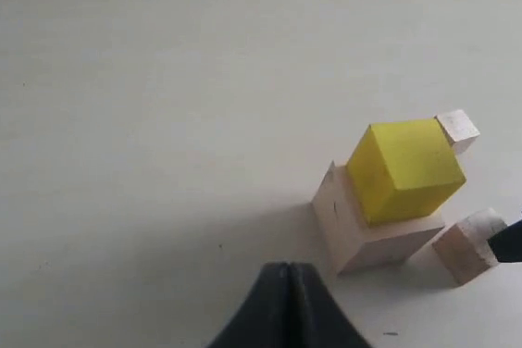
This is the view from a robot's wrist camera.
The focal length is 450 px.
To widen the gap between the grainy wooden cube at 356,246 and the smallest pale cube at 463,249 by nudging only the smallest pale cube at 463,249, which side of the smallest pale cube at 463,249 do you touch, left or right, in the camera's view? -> Left.
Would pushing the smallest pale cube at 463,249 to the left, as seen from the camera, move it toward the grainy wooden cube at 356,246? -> Yes.
